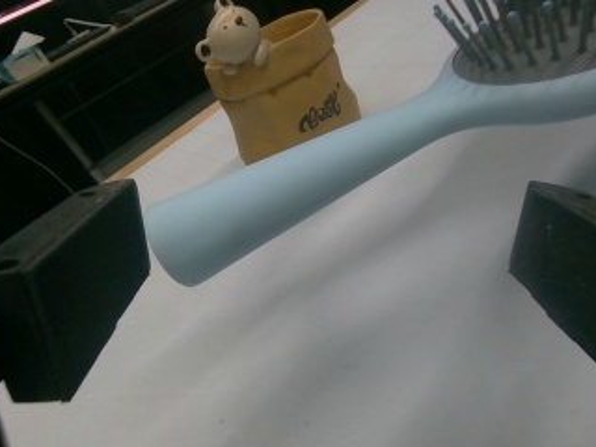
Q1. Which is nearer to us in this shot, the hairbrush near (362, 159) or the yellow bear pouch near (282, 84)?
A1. hairbrush

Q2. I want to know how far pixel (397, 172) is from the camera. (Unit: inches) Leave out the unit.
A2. 8.6

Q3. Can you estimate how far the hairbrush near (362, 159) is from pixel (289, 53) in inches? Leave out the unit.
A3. 4.8

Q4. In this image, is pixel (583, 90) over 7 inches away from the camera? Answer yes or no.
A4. no

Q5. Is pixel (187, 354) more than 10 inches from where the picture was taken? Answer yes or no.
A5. no

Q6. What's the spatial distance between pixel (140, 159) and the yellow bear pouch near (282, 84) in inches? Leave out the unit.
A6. 12.4

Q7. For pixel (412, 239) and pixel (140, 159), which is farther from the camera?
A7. pixel (140, 159)

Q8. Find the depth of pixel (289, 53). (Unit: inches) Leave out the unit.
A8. 8.5

